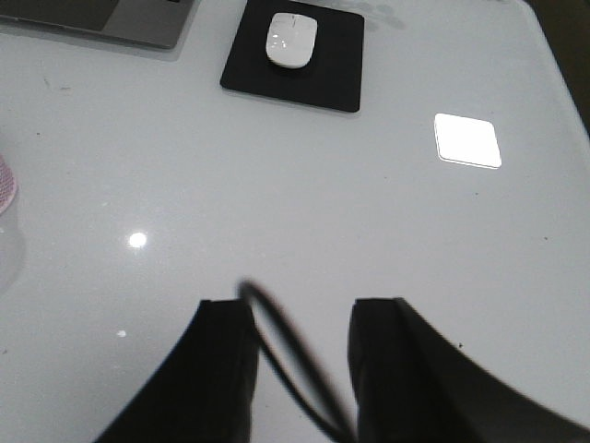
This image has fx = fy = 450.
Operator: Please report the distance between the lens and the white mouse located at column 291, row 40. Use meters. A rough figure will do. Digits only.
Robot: 0.56
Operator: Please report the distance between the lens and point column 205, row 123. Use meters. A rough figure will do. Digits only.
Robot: 0.48
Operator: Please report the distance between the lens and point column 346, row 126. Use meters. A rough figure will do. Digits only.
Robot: 0.51
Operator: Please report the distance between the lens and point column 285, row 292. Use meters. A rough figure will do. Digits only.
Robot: 0.38
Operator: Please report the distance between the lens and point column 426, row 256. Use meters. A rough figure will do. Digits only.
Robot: 0.42
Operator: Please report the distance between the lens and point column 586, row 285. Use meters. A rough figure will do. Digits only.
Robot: 0.43
